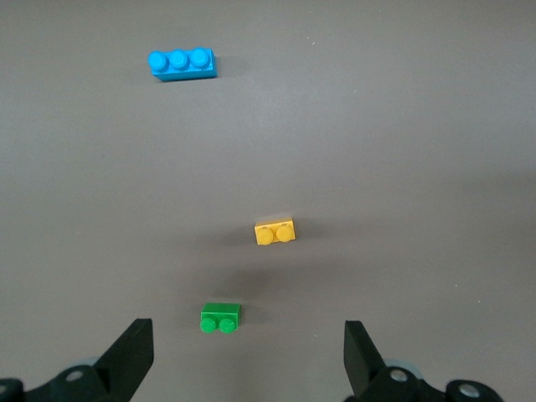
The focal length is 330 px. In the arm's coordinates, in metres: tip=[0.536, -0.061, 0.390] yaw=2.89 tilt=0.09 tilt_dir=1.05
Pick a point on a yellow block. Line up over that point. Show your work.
Yellow block: pixel (270, 232)
Spot straight below the gripper: (270, 201)
Gap right in the image ≈ 0.001 m
Gap up in the image ≈ -0.042 m
Image right, in the arm's axes = (cos(yaw), sin(yaw)) = (cos(2.89), sin(2.89)) = (-0.969, 0.249)
Image up, in the arm's axes = (-sin(yaw), cos(yaw)) = (-0.249, -0.969)
Move = gap right * image right + gap up * image up = 0.001 * (-0.969, 0.249) + (-0.042) * (-0.249, -0.969) = (0.009, 0.041) m
Target = tip + move = (0.536, -0.061) + (0.009, 0.041) = (0.545, -0.020) m
Distance to move = sqrt(0.009^2 + 0.041^2) = 0.042 m
Lined up to begin with (within 0.02 m)? 0.042 >= 0.02, so no
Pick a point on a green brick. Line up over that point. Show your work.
Green brick: pixel (222, 316)
Spot straight below the gripper: (270, 201)
Gap right in the image ≈ -0.084 m
Gap up in the image ≈ -0.189 m
Image right, in the arm's axes = (cos(yaw), sin(yaw)) = (cos(2.89), sin(2.89)) = (-0.969, 0.249)
Image up, in the arm's axes = (-sin(yaw), cos(yaw)) = (-0.249, -0.969)
Move = gap right * image right + gap up * image up = -0.084 * (-0.969, 0.249) + (-0.189) * (-0.249, -0.969) = (0.128, 0.162) m
Target = tip + move = (0.536, -0.061) + (0.128, 0.162) = (0.664, 0.101) m
Distance to move = sqrt(0.128^2 + 0.162^2) = 0.206 m
Lined up to begin with (within 0.02 m)? 0.206 >= 0.02, so no
